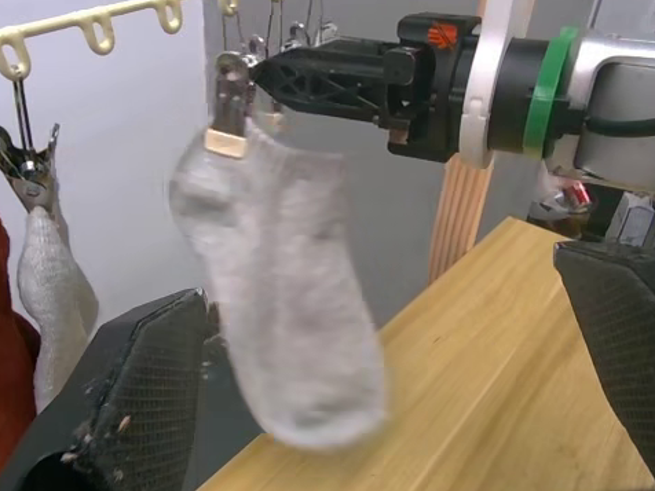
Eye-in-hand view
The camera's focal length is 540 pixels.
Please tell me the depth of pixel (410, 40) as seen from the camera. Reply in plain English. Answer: It's about 22.7 cm away.
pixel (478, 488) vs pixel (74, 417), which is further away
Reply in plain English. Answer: Pixel (478, 488) is deeper.
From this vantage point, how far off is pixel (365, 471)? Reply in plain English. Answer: Roughly 34.5 cm from the viewpoint.
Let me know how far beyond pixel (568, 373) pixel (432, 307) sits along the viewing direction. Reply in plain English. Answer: It's 7.0 cm deeper.
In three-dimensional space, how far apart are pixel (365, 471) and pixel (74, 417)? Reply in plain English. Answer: approx 31.1 cm
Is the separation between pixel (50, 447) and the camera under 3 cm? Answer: No.
